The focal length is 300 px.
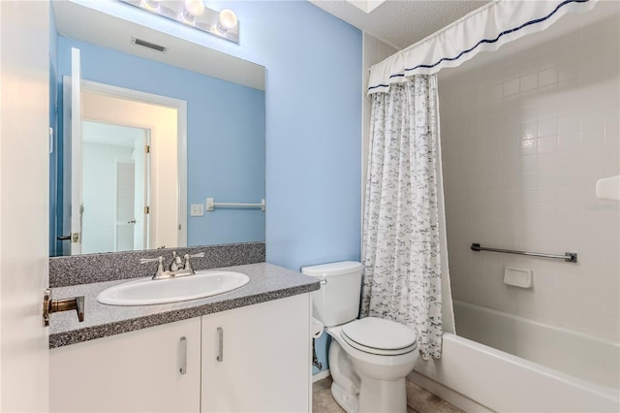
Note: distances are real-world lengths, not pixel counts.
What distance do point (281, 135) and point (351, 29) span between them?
98 centimetres

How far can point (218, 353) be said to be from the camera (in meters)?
1.05

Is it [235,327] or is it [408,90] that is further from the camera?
[408,90]

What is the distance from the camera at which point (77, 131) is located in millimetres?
1216

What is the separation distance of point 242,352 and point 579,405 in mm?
1390

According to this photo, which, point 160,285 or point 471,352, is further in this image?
point 471,352

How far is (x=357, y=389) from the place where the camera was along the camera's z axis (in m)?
1.71

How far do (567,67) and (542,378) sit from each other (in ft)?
5.95

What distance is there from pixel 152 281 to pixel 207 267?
291mm

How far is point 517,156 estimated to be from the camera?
2100mm

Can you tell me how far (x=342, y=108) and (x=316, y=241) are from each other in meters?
0.91

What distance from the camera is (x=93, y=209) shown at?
125cm

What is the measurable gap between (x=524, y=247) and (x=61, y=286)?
259cm

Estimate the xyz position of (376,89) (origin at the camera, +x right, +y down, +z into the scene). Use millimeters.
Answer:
(445, -783, 2025)

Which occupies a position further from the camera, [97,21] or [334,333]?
[334,333]

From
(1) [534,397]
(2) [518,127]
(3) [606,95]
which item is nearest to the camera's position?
(1) [534,397]

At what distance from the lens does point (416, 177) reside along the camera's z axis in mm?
1783

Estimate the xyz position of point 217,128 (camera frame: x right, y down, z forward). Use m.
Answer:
(-0.48, -0.41, 1.57)

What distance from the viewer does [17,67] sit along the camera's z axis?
0.37 meters

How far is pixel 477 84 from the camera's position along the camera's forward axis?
2330 mm

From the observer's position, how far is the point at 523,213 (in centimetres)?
207

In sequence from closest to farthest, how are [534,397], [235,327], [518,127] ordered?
[235,327] < [534,397] < [518,127]

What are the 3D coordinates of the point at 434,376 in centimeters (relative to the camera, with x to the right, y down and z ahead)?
(72, 99, 175)
